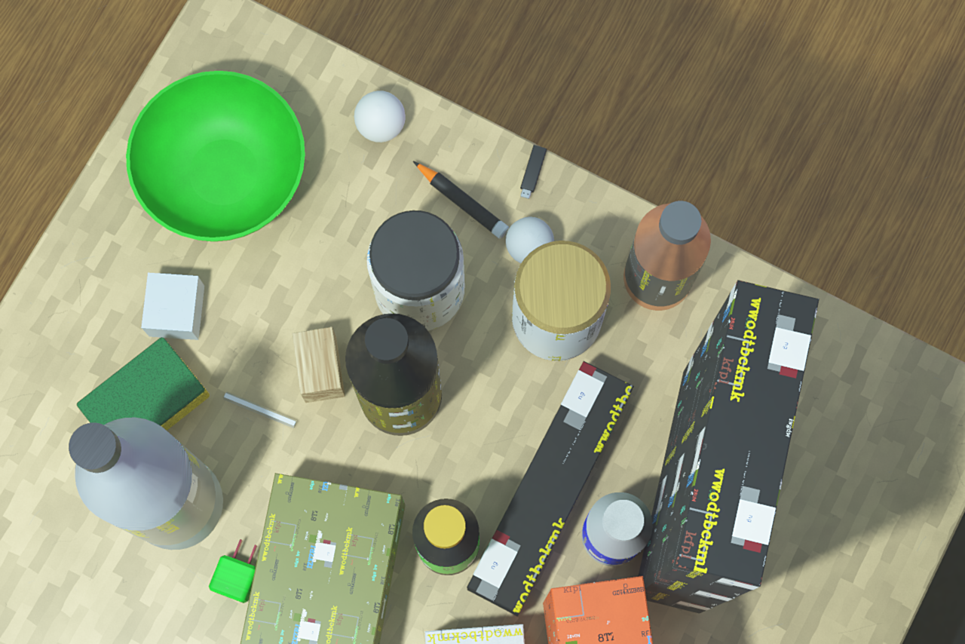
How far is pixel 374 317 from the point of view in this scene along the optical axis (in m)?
1.24

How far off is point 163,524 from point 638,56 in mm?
1356

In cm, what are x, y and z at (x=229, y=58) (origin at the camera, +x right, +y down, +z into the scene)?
(-21.7, -22.6, 144.7)

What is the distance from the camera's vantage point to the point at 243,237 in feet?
4.63

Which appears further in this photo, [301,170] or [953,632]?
[953,632]

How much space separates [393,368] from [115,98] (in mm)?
1301

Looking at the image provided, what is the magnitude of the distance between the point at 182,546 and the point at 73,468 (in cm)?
11.6

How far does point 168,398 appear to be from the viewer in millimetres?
1348

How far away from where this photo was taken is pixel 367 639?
127.0 centimetres

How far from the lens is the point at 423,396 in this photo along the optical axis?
1.25 meters

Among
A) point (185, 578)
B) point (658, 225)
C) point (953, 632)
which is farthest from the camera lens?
point (953, 632)

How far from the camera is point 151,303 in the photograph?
136.4 centimetres

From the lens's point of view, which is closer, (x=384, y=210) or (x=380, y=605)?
(x=380, y=605)

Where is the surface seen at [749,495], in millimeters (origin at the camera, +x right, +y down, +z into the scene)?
(168, 109, 1058)

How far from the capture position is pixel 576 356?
54.36 inches

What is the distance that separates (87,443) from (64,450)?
31.7 centimetres

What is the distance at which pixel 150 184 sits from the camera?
54.96 inches

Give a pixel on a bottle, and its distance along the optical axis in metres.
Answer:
(666, 256), 1.268 metres
